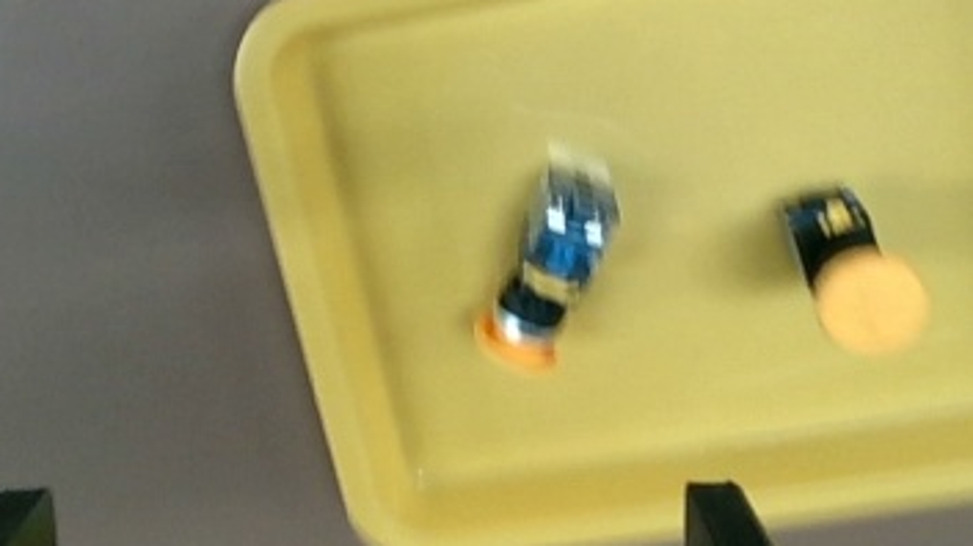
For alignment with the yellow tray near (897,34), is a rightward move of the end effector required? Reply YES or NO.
YES.
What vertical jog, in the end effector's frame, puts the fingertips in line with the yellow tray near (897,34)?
0.061m up.
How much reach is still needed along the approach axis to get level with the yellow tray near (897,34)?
Roughly 0.266m.
